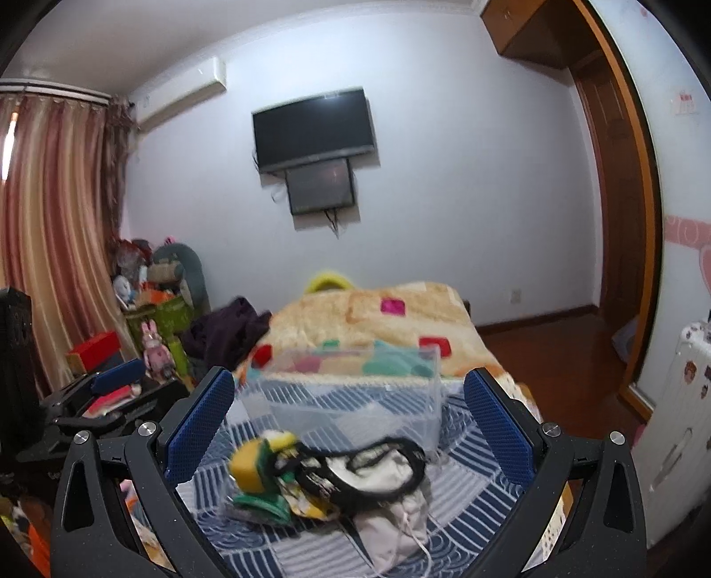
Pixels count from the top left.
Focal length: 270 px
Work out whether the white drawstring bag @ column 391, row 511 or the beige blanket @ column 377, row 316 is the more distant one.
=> The beige blanket is further away.
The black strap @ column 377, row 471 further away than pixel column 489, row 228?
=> No.
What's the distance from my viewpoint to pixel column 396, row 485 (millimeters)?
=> Estimated at 191 mm.
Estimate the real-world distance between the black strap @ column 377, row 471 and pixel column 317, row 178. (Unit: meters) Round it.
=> About 1.54 m apart.
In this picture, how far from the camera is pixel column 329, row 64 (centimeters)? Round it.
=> Around 133 cm.
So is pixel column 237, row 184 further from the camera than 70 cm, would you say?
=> Yes.
